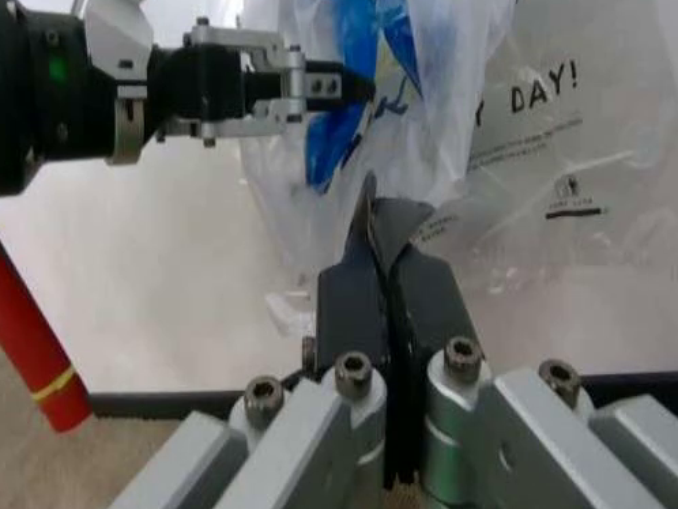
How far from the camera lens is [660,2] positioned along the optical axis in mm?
360

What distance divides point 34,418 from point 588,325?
46.77 inches

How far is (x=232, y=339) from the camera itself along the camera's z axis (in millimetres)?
698

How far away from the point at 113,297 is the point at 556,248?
69.2 cm

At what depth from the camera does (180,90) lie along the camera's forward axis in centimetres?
19.5

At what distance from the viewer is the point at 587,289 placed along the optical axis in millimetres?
476

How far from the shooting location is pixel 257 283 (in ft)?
2.07

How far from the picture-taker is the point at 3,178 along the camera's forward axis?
17.1 cm

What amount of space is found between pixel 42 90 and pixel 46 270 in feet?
2.50

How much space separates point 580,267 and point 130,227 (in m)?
0.61

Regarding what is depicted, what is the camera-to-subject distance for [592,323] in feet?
1.61

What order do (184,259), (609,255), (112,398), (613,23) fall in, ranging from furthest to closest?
(112,398) > (184,259) > (609,255) > (613,23)

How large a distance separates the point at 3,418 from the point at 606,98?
1384mm

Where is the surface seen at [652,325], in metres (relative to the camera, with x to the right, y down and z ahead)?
(0.329, 0.056, 0.471)

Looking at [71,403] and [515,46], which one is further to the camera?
[71,403]

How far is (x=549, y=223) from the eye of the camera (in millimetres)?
428

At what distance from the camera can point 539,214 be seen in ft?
1.40

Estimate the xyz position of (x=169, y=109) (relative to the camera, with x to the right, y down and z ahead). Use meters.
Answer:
(-0.078, -0.050, 0.200)

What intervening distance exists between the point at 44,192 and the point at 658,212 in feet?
2.75

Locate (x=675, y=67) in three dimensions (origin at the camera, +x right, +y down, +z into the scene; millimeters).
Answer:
(282, -118, 374)

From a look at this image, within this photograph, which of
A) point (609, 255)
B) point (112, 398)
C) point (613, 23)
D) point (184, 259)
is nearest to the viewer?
point (613, 23)

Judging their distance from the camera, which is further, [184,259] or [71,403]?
[71,403]
